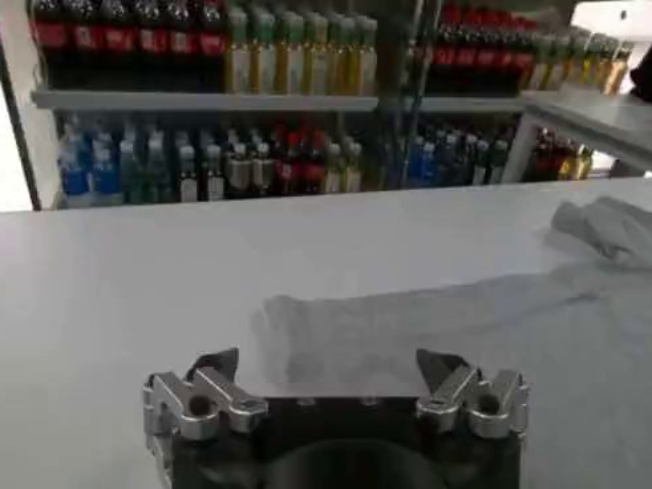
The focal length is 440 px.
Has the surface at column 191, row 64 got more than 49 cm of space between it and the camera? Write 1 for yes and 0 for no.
1
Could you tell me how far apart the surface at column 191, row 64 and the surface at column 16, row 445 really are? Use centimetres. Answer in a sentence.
From the surface at column 191, row 64 to the surface at column 16, row 445 it is 105.9 cm.
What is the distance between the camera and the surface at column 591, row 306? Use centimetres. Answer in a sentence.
In camera coordinates, the surface at column 591, row 306 has a depth of 39.0 cm.
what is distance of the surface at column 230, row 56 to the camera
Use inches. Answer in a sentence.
The range from the camera to the surface at column 230, row 56 is 43.6 in.
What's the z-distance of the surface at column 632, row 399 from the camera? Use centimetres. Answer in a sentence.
The surface at column 632, row 399 appears at a camera distance of 30.0 cm.
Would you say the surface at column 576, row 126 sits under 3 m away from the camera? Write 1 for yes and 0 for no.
1
